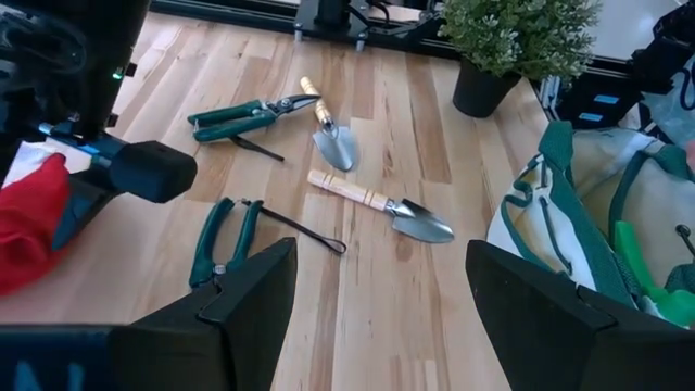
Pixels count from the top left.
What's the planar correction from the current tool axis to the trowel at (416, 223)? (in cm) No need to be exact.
Right by 6 cm, down by 10 cm
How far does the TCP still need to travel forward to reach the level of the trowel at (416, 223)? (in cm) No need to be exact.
26 cm
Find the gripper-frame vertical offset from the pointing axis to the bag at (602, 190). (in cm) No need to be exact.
Down by 4 cm
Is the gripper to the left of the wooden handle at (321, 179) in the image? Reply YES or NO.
NO
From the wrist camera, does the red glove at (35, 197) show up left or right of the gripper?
Left
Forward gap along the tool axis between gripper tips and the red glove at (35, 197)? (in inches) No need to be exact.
7 in
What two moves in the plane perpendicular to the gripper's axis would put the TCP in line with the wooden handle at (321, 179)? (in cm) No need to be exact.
Left by 4 cm, down by 6 cm
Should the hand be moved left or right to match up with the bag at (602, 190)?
Right
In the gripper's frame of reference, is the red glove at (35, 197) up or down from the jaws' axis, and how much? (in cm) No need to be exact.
Down by 4 cm
